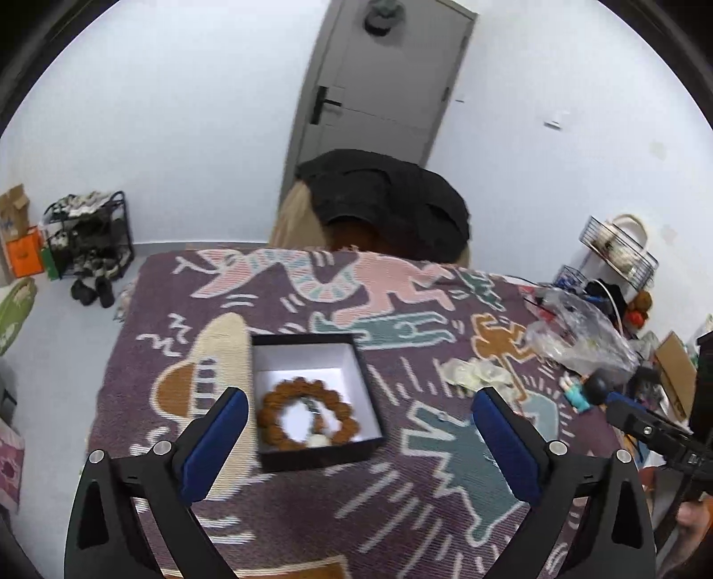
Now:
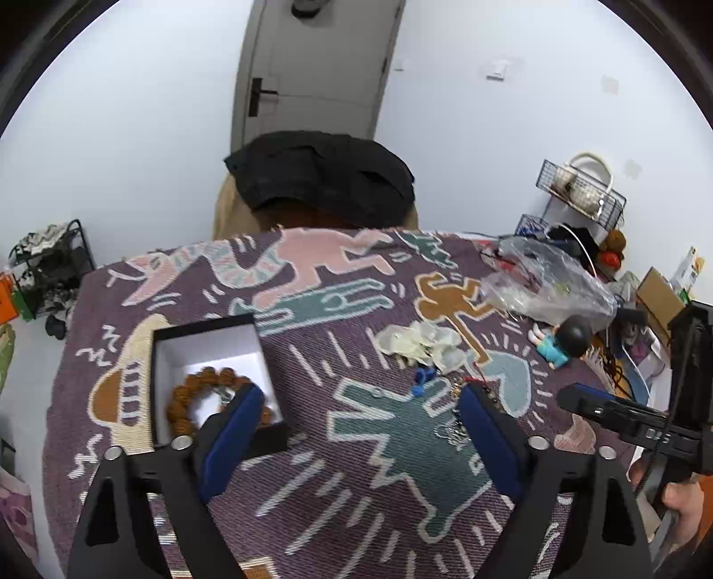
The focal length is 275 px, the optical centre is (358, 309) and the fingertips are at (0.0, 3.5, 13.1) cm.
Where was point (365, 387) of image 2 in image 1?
[432, 410]
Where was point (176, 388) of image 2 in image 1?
[268, 394]
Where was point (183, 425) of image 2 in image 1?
[276, 431]
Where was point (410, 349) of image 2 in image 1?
[470, 382]
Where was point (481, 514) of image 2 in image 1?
[512, 526]
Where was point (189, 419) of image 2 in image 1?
[279, 425]
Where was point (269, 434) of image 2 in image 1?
[361, 445]
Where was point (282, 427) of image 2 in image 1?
[378, 440]
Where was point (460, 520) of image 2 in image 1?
[497, 529]
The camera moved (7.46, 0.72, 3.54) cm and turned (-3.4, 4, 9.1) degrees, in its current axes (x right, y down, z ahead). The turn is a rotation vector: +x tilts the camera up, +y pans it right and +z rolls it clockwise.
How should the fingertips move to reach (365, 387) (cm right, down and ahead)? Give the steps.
In image 1: (432, 410)
Lens distortion: too large to triangulate
Estimated depth ≈ 27.5 cm
Right of the camera = (x - centre x) · depth / focal length = (365 - 358) · 27.5 / 275 = 0.7 cm
Down from the camera = (y - centre y) · depth / focal length = (387 - 309) · 27.5 / 275 = 7.8 cm
Offset = (right, down, depth) - fingertips = (0.7, 7.8, 27.5) - (0.0, 3.5, 13.1) = (0.7, 4.3, 14.4) cm
Would the fingertips close on that exact spot? no
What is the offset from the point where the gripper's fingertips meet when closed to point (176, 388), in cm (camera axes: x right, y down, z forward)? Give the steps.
In image 1: (268, 394)
Lens distortion: too large to triangulate
Estimated depth ≈ 19.8 cm
Right of the camera ≈ -16.2 cm
Down from the camera ≈ 7.0 cm
Offset = (right, down, depth) - fingertips = (-16.2, 7.0, 19.8) - (0.0, 3.5, 13.1) = (-16.2, 3.5, 6.7) cm
Would the fingertips close on that exact spot? no
